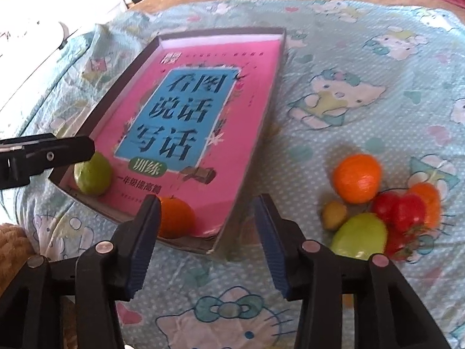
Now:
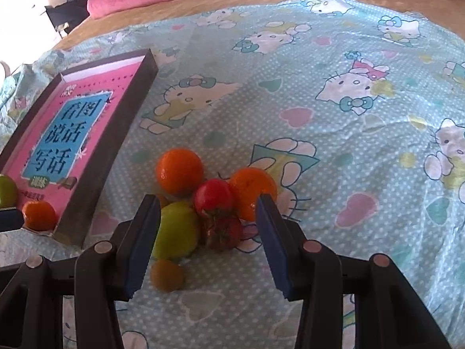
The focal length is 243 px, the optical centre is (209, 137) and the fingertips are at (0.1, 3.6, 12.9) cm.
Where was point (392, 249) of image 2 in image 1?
out of view
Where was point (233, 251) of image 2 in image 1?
[403, 262]
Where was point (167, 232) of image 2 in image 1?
[366, 247]
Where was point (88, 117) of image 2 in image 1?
[213, 94]
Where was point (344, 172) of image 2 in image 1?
out of view
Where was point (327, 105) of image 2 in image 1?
[458, 127]
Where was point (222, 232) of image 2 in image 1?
[408, 244]
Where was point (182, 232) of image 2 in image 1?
[375, 245]
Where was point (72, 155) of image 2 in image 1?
[201, 139]
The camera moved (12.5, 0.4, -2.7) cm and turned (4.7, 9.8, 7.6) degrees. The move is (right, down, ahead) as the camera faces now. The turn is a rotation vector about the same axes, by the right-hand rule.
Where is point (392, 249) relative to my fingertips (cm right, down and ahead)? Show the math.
Match in image 1: out of view, so can't triangulate
Estimated depth ~ 12.4 cm
Right of the camera ~ 13.2 cm
Down from the camera ~ 8.0 cm
Offset = (right, down, depth) - fingertips = (13.2, 8.0, 12.4) - (0.1, 3.6, 12.9) = (13.1, 4.4, -0.5) cm
Would closing now pinch that exact spot? no
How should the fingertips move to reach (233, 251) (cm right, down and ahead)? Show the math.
Match in image 1: (403, 262)
Lens distortion: too large to triangulate
Estimated depth ~ 17.0 cm
Right of the camera ~ 1.8 cm
Down from the camera ~ 8.7 cm
Offset = (right, down, depth) - fingertips = (1.8, 8.7, 17.0) - (0.1, 3.6, 12.9) = (1.7, 5.1, 4.1) cm
Would closing now pinch that exact spot? no
